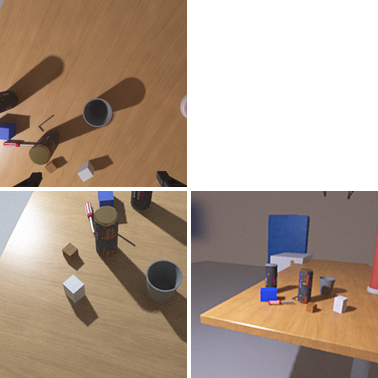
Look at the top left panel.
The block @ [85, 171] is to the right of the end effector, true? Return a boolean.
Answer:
false
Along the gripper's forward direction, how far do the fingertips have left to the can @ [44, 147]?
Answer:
286 millimeters
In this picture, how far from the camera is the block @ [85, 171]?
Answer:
574 millimeters
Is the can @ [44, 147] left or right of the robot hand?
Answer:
left
